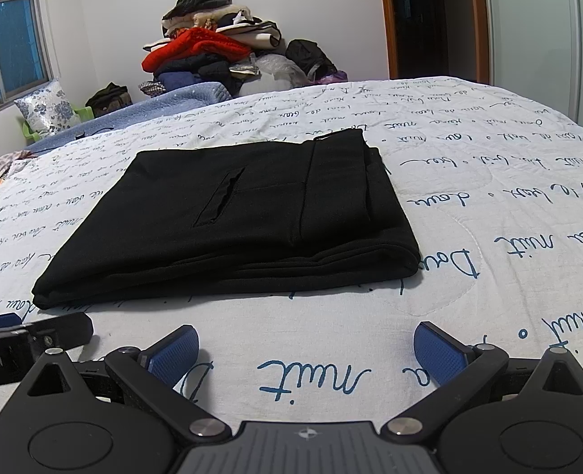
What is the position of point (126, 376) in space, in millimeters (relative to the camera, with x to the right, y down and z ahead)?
(-41, 33, 71)

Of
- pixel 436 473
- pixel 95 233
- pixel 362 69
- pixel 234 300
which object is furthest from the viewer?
pixel 362 69

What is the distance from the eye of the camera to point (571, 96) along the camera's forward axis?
591 mm

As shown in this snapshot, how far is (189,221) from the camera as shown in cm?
20.7

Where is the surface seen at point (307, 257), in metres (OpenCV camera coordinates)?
(0.008, 0.010, 0.178)

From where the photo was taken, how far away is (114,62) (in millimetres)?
2540

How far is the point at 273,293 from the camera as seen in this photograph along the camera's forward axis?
6.85 inches

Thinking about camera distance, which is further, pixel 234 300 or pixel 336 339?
pixel 234 300

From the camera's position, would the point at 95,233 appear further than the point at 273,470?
Yes

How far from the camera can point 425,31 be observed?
2.558 meters

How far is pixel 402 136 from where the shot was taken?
1.096 ft

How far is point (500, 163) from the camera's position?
0.251m

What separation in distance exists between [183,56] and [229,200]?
2176mm

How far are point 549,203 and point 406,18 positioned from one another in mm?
2886

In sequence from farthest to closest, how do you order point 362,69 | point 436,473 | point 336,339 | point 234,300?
point 362,69 > point 234,300 > point 336,339 > point 436,473

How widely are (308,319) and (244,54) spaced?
236.5 centimetres

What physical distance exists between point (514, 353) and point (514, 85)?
133.0 centimetres

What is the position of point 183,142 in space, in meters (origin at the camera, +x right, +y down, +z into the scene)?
(-0.155, -0.136, 0.458)

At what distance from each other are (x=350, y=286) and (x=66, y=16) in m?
3.630

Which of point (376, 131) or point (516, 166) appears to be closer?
point (516, 166)

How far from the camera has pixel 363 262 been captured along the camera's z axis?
0.166 meters

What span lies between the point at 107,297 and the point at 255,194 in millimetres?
118

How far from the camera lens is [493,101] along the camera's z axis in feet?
1.333
